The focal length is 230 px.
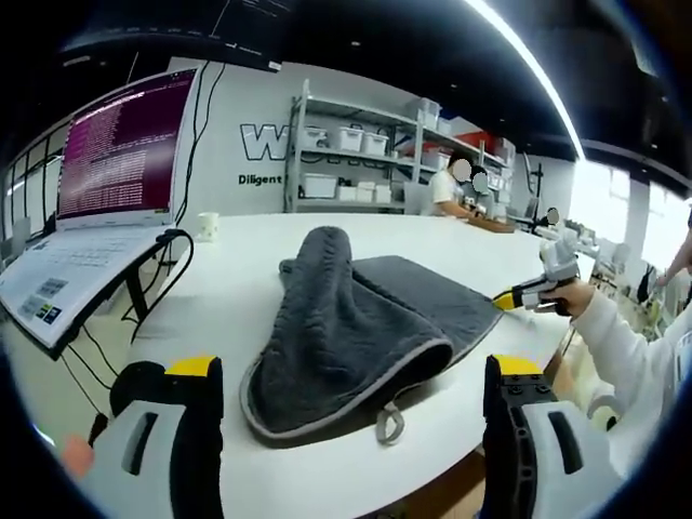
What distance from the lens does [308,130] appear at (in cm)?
213.5

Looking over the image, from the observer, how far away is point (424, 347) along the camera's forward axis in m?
0.18

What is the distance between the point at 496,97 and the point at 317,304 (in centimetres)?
420.7

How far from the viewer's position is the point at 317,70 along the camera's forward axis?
7.473 feet

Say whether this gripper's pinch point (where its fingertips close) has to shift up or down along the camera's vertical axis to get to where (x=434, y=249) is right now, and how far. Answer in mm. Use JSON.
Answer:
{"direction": "up", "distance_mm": 81}

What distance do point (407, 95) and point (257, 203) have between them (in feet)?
9.41

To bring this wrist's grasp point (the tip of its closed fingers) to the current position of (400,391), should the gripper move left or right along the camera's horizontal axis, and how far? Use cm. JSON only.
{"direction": "right", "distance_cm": 5.4}

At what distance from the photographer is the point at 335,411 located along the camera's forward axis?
0.15m

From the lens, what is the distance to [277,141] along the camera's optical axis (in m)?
2.44

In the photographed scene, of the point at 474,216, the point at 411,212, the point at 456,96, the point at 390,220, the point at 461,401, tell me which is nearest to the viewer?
the point at 461,401

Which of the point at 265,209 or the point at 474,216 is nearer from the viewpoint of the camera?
the point at 474,216

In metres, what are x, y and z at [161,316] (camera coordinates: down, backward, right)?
(0.088, -0.252, -0.286)

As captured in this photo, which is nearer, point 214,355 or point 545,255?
point 214,355

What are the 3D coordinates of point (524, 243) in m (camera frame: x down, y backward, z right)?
(-0.086, -1.066, 1.037)

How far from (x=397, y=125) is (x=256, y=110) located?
6.211 feet

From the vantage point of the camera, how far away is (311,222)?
3.212ft

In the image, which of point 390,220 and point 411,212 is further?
point 411,212

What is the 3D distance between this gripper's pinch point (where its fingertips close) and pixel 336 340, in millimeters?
121

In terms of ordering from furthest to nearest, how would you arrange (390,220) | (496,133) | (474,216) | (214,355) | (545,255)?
(496,133), (474,216), (390,220), (545,255), (214,355)

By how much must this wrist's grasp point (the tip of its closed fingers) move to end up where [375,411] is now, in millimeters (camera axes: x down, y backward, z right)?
(90, -51, 26)

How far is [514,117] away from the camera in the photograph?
288.3cm

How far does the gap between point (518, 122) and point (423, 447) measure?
5269 millimetres

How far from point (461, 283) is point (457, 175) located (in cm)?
165.1

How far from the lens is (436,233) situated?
1013mm

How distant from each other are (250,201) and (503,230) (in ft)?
8.63

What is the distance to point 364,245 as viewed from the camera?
2.261ft

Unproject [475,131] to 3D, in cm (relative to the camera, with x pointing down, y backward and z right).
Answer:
(-276.0, -387.4, 272.4)
